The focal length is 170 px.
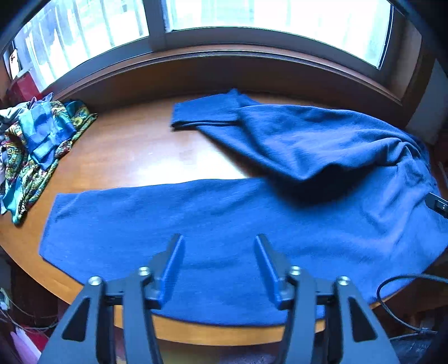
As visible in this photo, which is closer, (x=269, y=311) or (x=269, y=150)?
(x=269, y=311)

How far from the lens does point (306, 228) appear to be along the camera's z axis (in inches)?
7.16

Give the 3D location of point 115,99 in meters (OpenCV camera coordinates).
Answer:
(-0.268, -0.233, 0.335)

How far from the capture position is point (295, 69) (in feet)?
0.875

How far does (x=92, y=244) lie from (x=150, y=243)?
97 mm

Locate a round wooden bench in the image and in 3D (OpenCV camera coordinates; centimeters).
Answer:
(135, 157), at (-14.3, -5.6, 25.8)

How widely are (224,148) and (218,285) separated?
0.186 meters

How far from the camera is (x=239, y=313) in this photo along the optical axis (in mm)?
141

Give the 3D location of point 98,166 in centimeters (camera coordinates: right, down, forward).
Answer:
(-22.2, -4.3, 25.5)

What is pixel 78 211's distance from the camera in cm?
20.7

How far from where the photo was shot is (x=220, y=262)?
17.0 cm

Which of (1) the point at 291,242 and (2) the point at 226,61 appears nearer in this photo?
(1) the point at 291,242

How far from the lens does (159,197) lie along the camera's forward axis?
20.9 centimetres

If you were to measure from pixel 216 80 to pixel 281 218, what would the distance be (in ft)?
0.998

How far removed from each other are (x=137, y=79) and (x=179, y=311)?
0.432 meters

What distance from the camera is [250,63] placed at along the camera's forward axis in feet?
0.893

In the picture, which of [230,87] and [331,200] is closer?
[331,200]

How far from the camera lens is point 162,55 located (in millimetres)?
283
